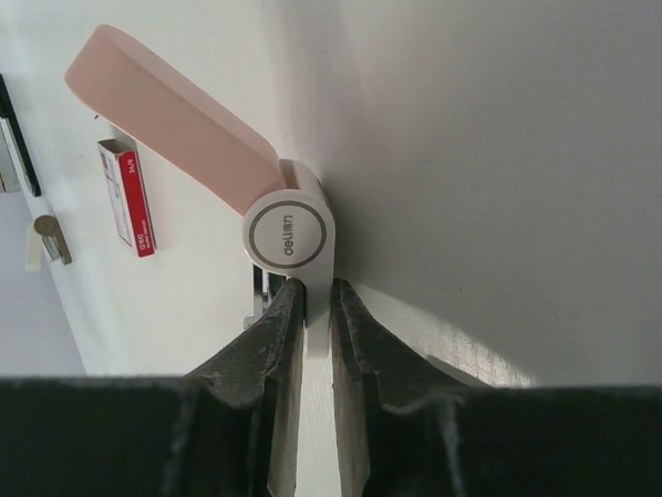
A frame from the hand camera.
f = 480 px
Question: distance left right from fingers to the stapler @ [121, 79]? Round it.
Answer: left by 5 cm

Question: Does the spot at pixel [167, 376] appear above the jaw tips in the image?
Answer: no

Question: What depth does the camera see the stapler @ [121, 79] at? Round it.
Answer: about 11 cm

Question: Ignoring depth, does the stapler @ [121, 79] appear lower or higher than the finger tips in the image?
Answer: higher

